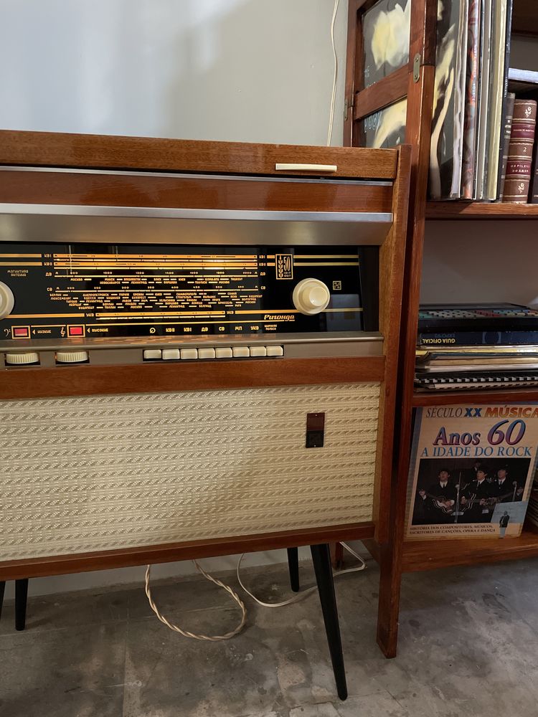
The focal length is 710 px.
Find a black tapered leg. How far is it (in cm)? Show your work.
Position in the image: (330, 613)
Endpoints: (318, 545), (343, 699)
Apparent size = sqrt((343 - 318)**2 + (699 - 545)**2) = 156 px
Physical size ~ 22.2 cm
Distance from the camera = focal length * physical size / apparent size = 710 * 22.2 / 156 = 101.0 cm
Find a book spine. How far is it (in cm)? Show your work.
Position in the image: (506, 140)
Endpoints: (501, 201), (511, 92)
Apparent size = sqrt((511 - 501)**2 + (201 - 92)**2) = 109 px
Physical size ~ 15.7 cm
Distance from the camera = focal length * physical size / apparent size = 710 * 15.7 / 109 = 102.3 cm
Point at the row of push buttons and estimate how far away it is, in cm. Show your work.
Position in the image: (212, 352)
Endpoints: (143, 355), (282, 350)
Apparent size = sqrt((282 - 143)**2 + (355 - 350)**2) = 139 px
Physical size ~ 17.6 cm
Distance from the camera = focal length * physical size / apparent size = 710 * 17.6 / 139 = 89.9 cm
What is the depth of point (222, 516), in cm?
94.5
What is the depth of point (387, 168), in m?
0.903
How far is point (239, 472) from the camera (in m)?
0.940
